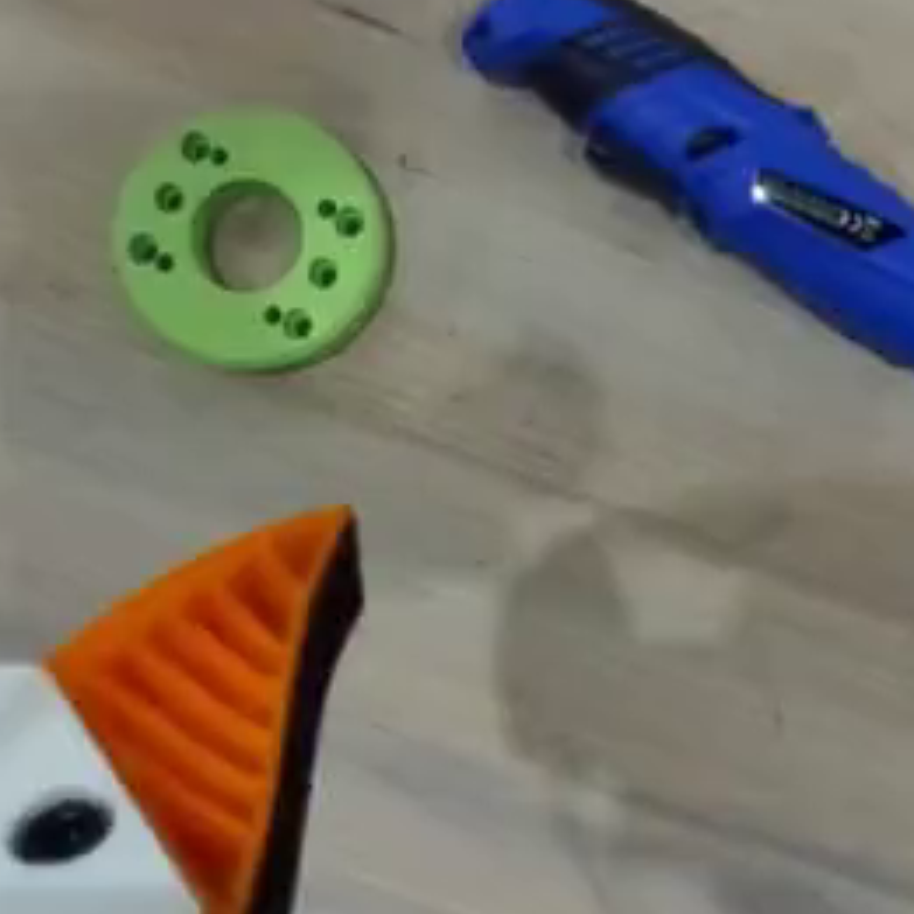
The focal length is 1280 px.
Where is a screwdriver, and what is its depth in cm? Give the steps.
Pixel: (744, 173)
Edges: (724, 251), (815, 118)
Apparent size = sqrt((815 - 724)^2 + (251 - 118)^2) = 161 px
True size ≈ 5.2 cm
Depth = focal length * true size / apparent size = 1280 * 5.2 / 161 = 41.3 cm
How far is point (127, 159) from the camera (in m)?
0.444
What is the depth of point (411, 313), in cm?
44.4
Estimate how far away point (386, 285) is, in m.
0.439
